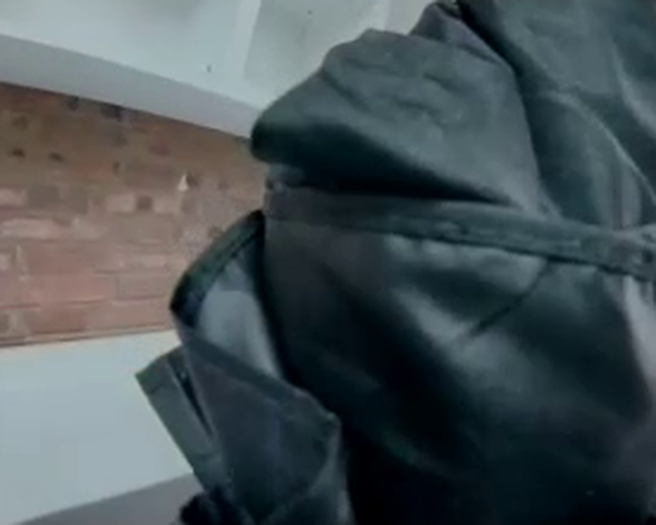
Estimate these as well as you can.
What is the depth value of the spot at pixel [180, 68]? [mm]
approx. 447 mm
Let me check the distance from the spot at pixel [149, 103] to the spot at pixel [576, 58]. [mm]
approx. 662 mm
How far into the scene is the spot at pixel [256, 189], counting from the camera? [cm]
approx. 91 cm
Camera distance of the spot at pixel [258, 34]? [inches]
approx. 29 in
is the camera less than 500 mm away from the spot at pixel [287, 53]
no
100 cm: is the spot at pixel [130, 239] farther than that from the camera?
no
